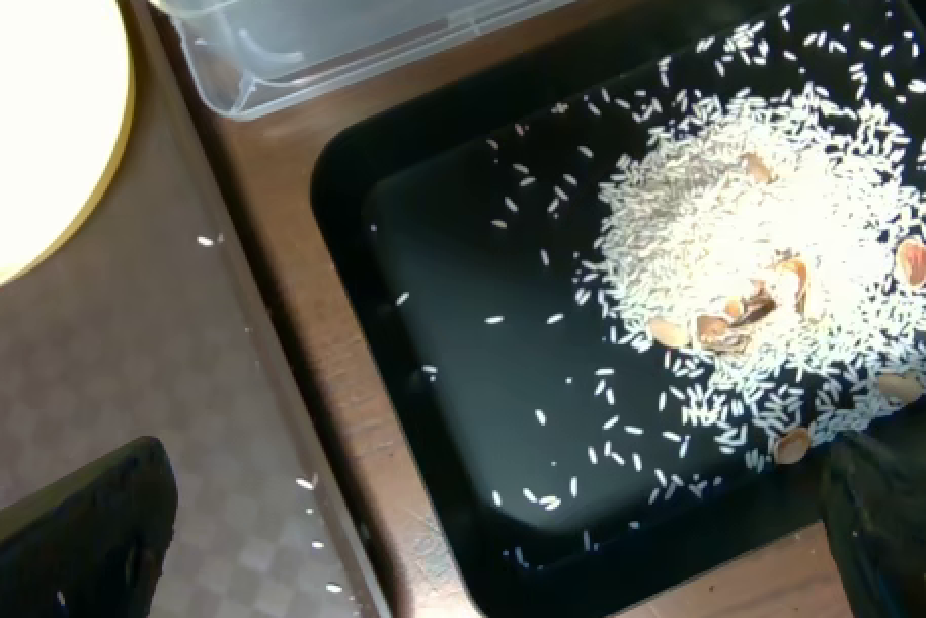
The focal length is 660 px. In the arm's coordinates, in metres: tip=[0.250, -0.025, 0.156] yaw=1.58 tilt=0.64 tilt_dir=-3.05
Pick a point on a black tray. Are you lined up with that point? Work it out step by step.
Black tray: at (412, 177)
Where the gripper would land if lowered vertically: (509, 431)
Error right in the picture ≈ -0.040 m
Error up in the picture ≈ 0.102 m
Picture right, in the arm's axes = (cos(yaw), sin(yaw)) = (cos(1.58), sin(1.58)) = (-0.009, 1.000)
Picture up, in the arm's axes = (-sin(yaw), cos(yaw)) = (-1.000, -0.009)
Move = error right × picture right + error up × picture up = -0.040 × (-0.009, 1.000) + 0.102 × (-1.000, -0.009) = (-0.102, -0.041) m
New position = tip + move = (0.250, -0.025) + (-0.102, -0.041) = (0.148, -0.066) m
Distance to move = √((-0.102)² + (-0.041)²) = 0.110 m
Lined up (within 0.02 m)? 0.110 ≥ 0.02, so no
